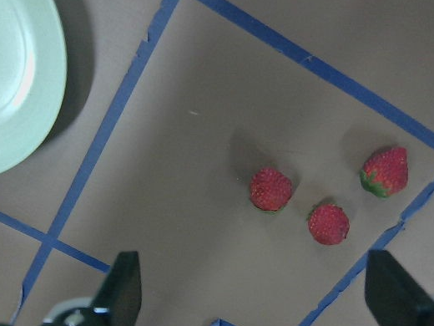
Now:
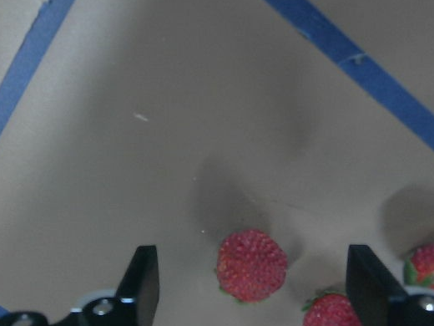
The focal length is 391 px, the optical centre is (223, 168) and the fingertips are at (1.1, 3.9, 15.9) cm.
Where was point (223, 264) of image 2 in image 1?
[254, 189]
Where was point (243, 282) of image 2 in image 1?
[267, 196]
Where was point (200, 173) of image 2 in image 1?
[232, 141]
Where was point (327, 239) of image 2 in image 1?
[313, 167]
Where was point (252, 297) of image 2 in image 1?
[274, 204]
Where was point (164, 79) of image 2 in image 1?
[205, 88]
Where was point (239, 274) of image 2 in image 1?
[265, 191]
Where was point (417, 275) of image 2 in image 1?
[366, 175]
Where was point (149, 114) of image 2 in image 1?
[198, 110]
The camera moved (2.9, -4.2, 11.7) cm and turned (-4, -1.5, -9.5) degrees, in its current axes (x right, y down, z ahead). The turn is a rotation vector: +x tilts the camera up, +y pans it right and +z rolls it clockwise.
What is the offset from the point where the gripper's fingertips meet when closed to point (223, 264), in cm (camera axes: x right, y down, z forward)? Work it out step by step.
Same point in image 1: (254, 189)
Lens distortion: small
Corrected for the turn = (254, 189) rotated by (4, 1.5, 9.5) degrees = (263, 168)
Parallax in y = 168 − 264 = -96 px
Pixels from centre = 168 − 168 = 0 px
Depth = (focal length × move down − pixels from centre × move ahead) / parallax = (391 × (-4.2) − 0 × 11.7) / (-96) = (-1642.2 − 0) / (-96) = -1642.2 / (-96) = 17.1 cm
Right of the camera = (x − centre x) × depth / focal length = (223 − 223) × 17.1 / 391 = 0.0 cm
Down from the camera = (y − centre y) × depth / focal length = (264 − 168) × 17.1 / 391 = 4.2 cm
Offset = (right, down, depth) − fingertips = (0.0, 4.2, 17.1) − (1.1, 3.9, 15.9) = (-1.1, 0.3, 1.2) cm
Between the fingers? maybe
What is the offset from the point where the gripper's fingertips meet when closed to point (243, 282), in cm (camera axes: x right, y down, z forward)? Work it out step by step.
Same point in image 1: (267, 196)
Lens distortion: small
Corrected for the turn = (267, 196) rotated by (4, 1.5, 9.5) degrees = (274, 177)
Parallax in y = 177 − 282 = -105 px
Pixels from centre = 177 − 168 = 9 px
Depth = (focal length × move down − pixels from centre × move ahead) / parallax = (391 × (-4.2) − 9 × 11.7) / (-105) = (-1642.2 − 105.3) / (-105) = -1747.5 / (-105) = 16.6 cm
Right of the camera = (x − centre x) × depth / focal length = (243 − 223) × 16.6 / 391 = 0.8 cm
Down from the camera = (y − centre y) × depth / focal length = (282 − 168) × 16.6 / 391 = 4.8 cm
Offset = (right, down, depth) − fingertips = (0.8, 4.8, 16.6) − (1.1, 3.9, 15.9) = (-0.3, 0.9, 0.7) cm
Between the fingers? maybe
